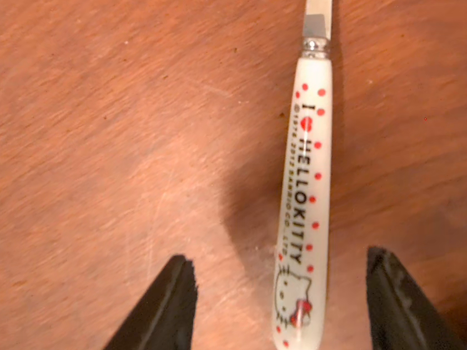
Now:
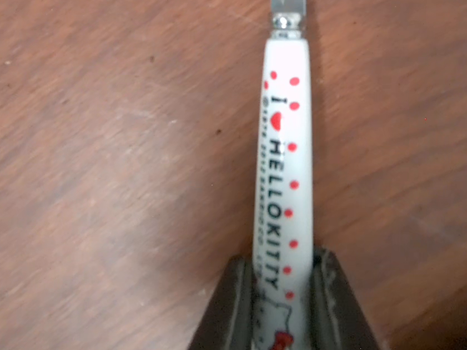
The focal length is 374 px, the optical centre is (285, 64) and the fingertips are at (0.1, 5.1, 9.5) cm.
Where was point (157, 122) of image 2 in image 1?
[233, 101]
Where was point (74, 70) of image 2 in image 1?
[174, 53]
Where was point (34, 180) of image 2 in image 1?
[134, 137]
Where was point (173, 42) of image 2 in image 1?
[253, 38]
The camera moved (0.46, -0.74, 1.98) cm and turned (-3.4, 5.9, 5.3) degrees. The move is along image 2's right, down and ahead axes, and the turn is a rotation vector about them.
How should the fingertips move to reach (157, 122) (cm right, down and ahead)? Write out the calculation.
Match in image 1: (233, 101)
Lens distortion: small
Corrected for the turn = (233, 101) rotated by (3.4, -5.9, -5.3) degrees = (196, 86)
Parallax in x = 196 - 157 = 39 px
Pixels from centre = 196 - 285 = -89 px
Depth = (focal length * move right - pixels from centre * move ahead) / parallax = (374 * 0.46 - (-89) * 1.98) / 39 = (172.04 - (-176.22)) / 39 = 348.26 / 39 = 8.9 cm
Right of the camera = (x - centre x) * depth / focal length = (157 - 285) * 8.9 / 374 = -3.0 cm
Down from the camera = (y - centre y) * depth / focal length = (122 - 64) * 8.9 / 374 = 1.4 cm
Offset = (right, down, depth) - fingertips = (-3.0, 1.4, 8.9) - (0.1, 5.1, 9.5) = (-3.1, -3.7, -0.6) cm
Between the fingers? no
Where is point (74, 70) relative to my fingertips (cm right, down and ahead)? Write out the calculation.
Match in image 1: (174, 53)
Lens distortion: small
Corrected for the turn = (174, 53) rotated by (3.4, -5.9, -5.3) degrees = (129, 42)
Parallax in x = 129 - 74 = 55 px
Pixels from centre = 129 - 285 = -156 px
Depth = (focal length * move right - pixels from centre * move ahead) / parallax = (374 * 0.46 - (-156) * 1.98) / 55 = (172.04 - (-308.88)) / 55 = 480.92 / 55 = 8.7 cm
Right of the camera = (x - centre x) * depth / focal length = (74 - 285) * 8.7 / 374 = -4.9 cm
Down from the camera = (y - centre y) * depth / focal length = (70 - 64) * 8.7 / 374 = 0.1 cm
Offset = (right, down, depth) - fingertips = (-4.9, 0.1, 8.7) - (0.1, 5.1, 9.5) = (-5.0, -5.0, -0.8) cm
Between the fingers? no
